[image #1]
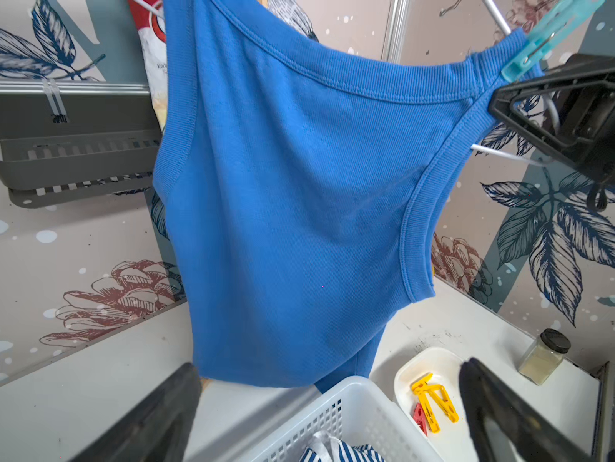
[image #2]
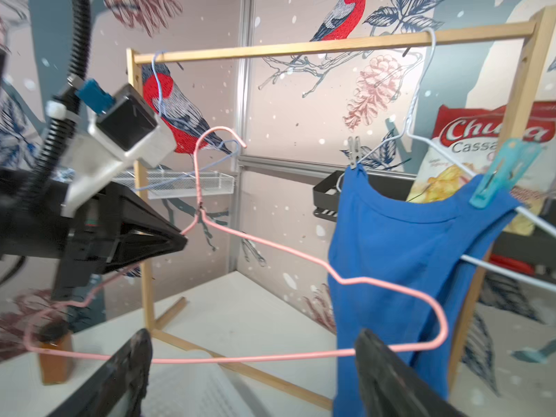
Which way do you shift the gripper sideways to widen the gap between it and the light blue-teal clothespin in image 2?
left
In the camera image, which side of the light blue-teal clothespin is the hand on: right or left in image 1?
left
